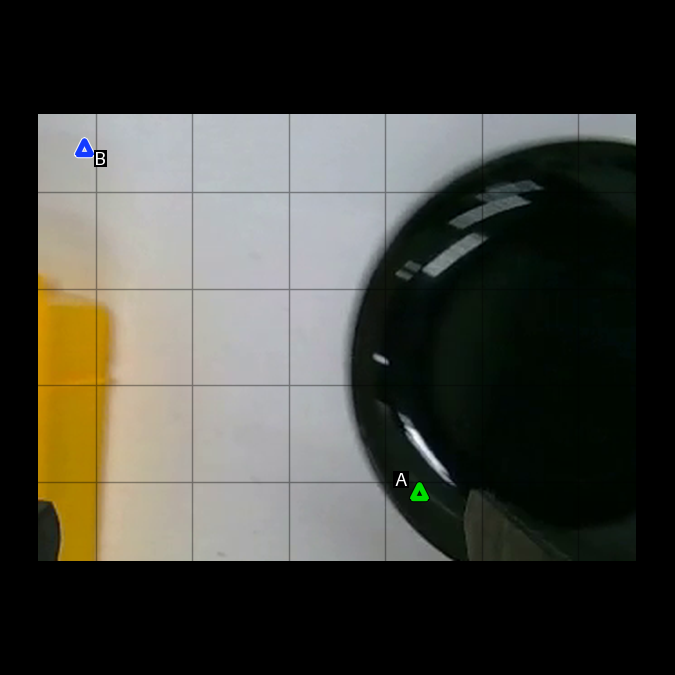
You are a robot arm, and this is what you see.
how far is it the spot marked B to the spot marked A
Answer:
25.6 centimeters
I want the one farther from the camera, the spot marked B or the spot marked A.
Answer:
the spot marked B
